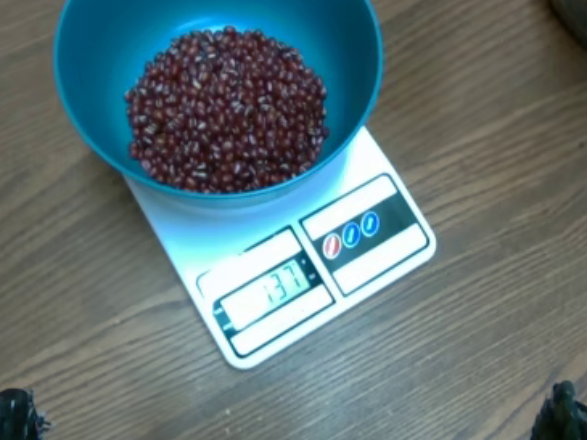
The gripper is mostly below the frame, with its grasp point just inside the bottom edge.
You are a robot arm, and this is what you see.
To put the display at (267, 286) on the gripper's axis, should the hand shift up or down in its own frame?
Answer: Down
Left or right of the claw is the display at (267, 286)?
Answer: Left
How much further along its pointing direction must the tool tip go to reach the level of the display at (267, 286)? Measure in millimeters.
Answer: 201mm
